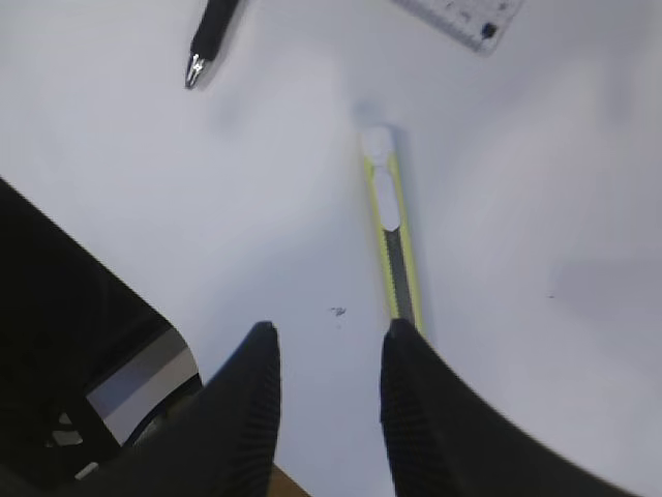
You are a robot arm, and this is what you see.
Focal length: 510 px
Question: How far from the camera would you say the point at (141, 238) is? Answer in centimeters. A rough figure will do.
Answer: 26 cm

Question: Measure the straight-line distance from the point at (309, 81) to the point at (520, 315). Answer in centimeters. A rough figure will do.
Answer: 15 cm

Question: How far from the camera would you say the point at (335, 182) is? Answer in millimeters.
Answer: 242 mm

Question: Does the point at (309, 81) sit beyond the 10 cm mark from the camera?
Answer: yep

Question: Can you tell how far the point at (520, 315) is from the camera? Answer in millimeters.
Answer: 246 mm

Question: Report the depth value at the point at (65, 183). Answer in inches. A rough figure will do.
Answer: 10 in

